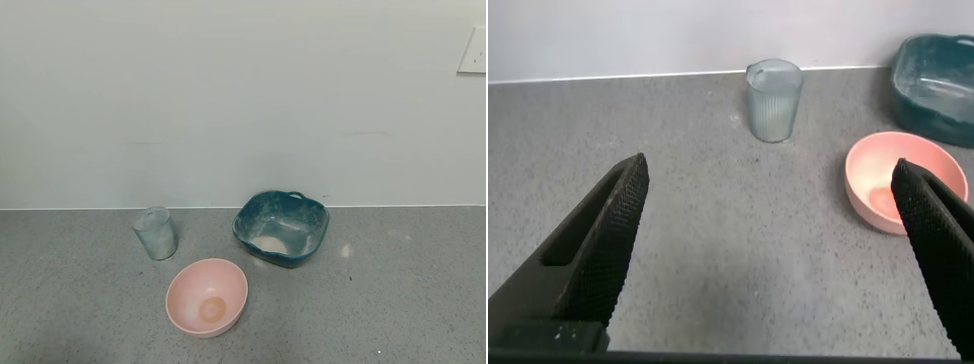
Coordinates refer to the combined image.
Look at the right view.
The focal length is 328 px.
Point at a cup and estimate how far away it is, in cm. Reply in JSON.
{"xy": [774, 99], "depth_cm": 46.5}
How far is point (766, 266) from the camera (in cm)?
41.9
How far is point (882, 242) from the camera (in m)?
0.433
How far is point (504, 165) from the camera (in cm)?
53.9
